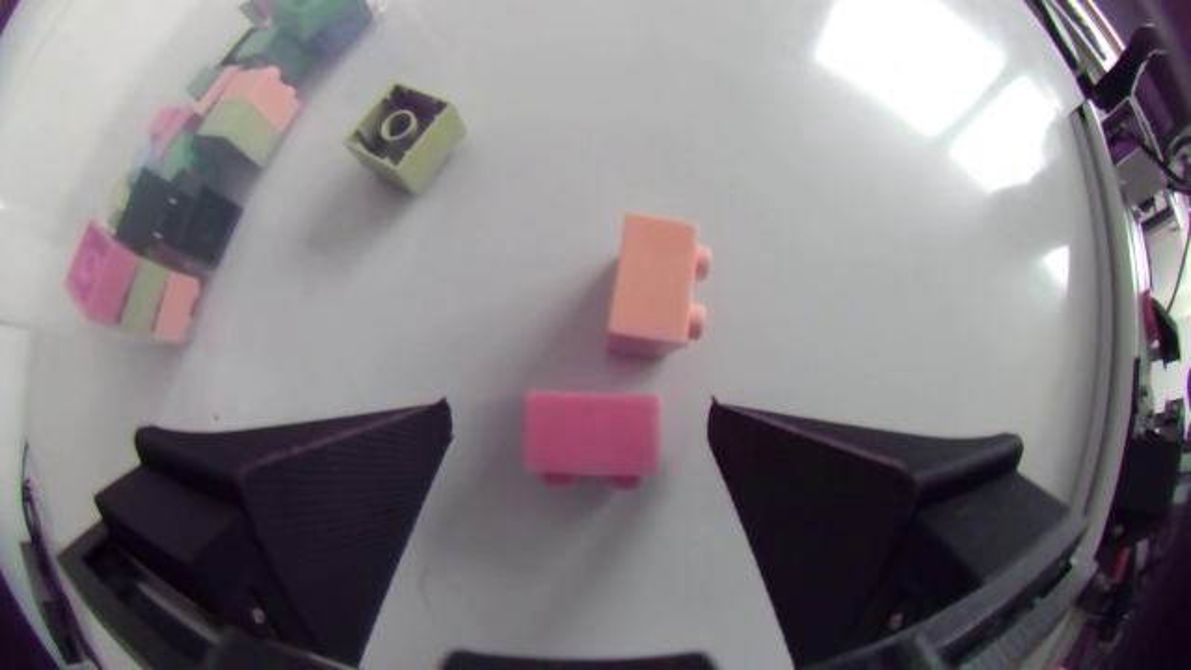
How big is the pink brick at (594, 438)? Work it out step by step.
Real size ≈ 3.1 cm
Endpoints: (525, 436), (659, 441)
Size in the image = sqrt((659 - 525)^2 + (441 - 436)^2) = 134 px
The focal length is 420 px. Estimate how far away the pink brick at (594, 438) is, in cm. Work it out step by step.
Distance from the camera = focal length * real size / size in the image = 420 * 3.1 / 134 = 9.7 cm
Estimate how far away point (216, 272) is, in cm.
14.5
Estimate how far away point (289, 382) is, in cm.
13.1
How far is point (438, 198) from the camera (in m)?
0.144
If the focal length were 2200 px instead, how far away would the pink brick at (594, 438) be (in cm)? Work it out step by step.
Distance from the camera = focal length * real size / size in the image = 2200 * 3.1 / 134 = 50.9 cm
